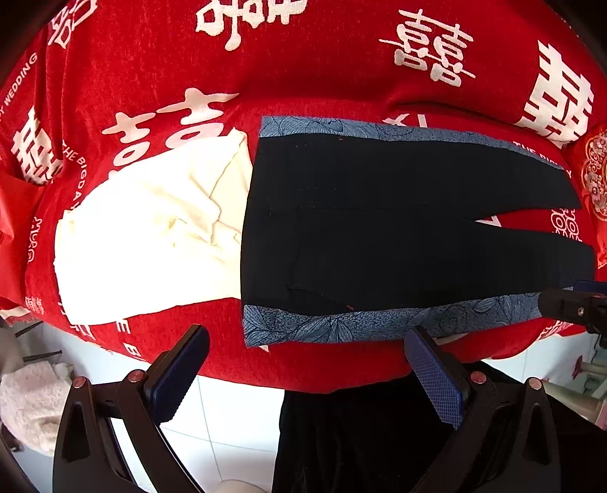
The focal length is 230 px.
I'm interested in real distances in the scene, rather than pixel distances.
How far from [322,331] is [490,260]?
11.64 inches

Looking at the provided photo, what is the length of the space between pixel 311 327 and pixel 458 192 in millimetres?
328

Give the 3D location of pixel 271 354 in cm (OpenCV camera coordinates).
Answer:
(-5.3, 14.7, 33.0)

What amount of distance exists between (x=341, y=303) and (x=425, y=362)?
0.21 m

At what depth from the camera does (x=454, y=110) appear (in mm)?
364

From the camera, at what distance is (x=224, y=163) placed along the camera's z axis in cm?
36.6

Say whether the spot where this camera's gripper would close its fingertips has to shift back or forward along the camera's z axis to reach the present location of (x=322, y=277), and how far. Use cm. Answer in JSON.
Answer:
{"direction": "forward", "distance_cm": 17.3}

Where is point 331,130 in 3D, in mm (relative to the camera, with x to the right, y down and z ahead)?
(45, -225, 365)

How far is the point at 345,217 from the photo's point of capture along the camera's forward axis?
0.33 m

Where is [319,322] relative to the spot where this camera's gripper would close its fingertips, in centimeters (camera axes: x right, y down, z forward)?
(1.8, 4.6, 15.3)

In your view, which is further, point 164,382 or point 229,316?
point 229,316

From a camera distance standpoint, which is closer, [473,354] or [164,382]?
[164,382]

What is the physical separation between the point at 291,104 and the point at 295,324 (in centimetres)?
42.1

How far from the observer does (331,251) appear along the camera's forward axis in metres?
0.31

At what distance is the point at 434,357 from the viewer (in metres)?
0.09

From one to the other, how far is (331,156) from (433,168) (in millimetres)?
182

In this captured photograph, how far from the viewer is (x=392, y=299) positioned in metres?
0.30

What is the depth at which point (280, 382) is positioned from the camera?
0.34m

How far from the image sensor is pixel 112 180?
1.220 feet

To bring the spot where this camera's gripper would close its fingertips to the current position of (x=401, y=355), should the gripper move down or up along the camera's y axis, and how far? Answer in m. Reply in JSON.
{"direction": "down", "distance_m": 0.121}

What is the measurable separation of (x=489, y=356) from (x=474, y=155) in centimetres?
39.7

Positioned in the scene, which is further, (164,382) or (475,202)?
(475,202)

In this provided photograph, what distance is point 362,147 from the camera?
360 mm

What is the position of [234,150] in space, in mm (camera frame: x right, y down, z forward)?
(-128, -192, 371)

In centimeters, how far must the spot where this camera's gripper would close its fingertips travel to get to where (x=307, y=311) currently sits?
16.5
